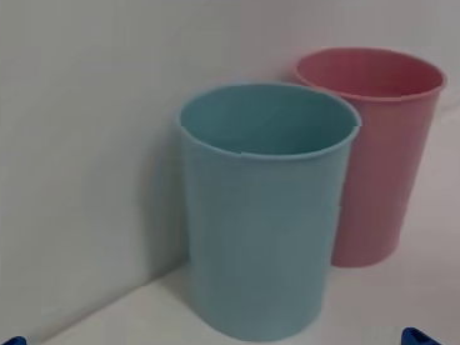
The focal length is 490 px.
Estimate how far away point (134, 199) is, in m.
0.529
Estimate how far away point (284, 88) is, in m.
0.501
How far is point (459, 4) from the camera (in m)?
0.805
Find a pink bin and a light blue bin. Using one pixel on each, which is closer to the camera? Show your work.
Pink bin: at (379, 168), depth ≈ 52.1 cm
Light blue bin: at (263, 218), depth ≈ 41.8 cm
Comparison: 41.8 < 52.1
Closer to the camera: light blue bin
